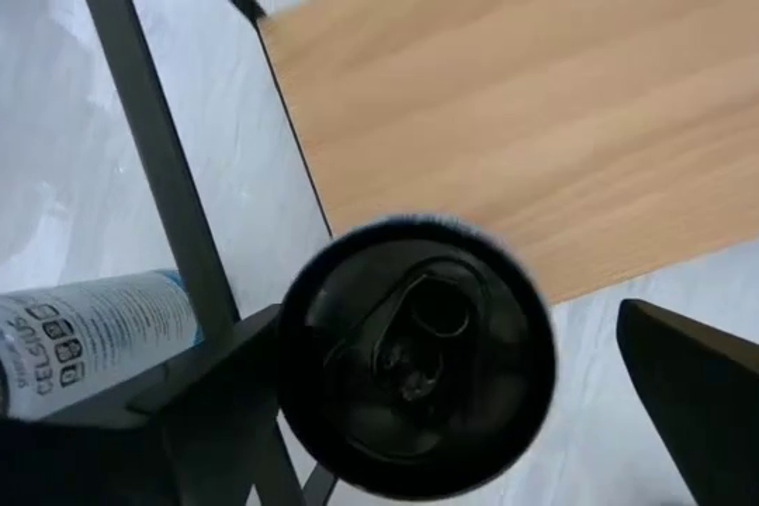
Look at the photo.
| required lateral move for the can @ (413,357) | Left |
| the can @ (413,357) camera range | 8.4 centimeters |
